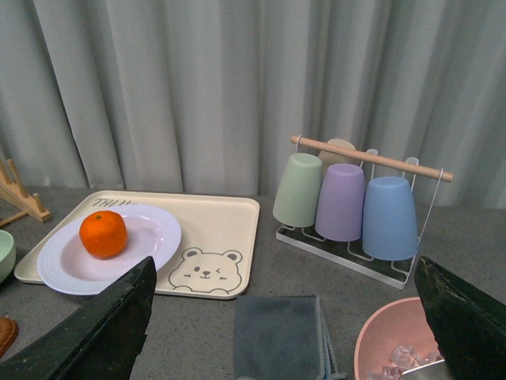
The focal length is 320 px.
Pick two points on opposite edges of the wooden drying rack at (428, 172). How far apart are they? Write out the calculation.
Physical size ≈ 26.2 cm
Edge pixels: (290, 139), (452, 177)
Apparent size = √((452 − 290)² + (177 − 139)²) = 166 px
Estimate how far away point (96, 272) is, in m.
0.51
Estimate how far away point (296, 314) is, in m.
0.43
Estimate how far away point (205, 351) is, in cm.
39.1
